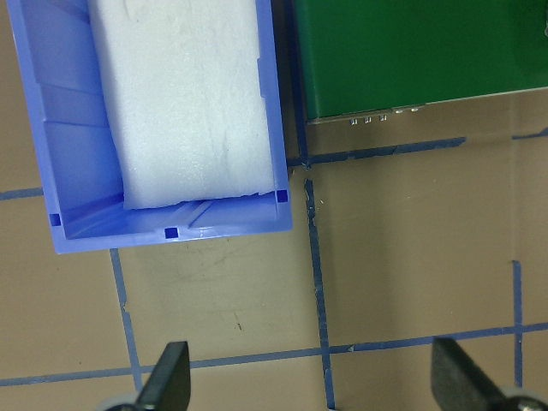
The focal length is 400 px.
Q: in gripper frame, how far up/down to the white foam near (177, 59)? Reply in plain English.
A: For the arm to point straight at the white foam near (177, 59), its up/down shift in the gripper frame is 0.176 meters up.
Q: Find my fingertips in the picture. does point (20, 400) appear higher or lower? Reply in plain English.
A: In the picture, point (20, 400) appears lower than the fingertips.
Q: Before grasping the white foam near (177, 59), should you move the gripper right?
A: no
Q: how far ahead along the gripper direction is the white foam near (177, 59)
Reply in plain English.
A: Along where the gripper points, the separation between its tips and the white foam near (177, 59) is 0.252 meters.
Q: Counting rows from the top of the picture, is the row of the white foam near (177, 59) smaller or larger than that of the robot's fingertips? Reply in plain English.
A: The row number is smaller for the white foam near (177, 59).
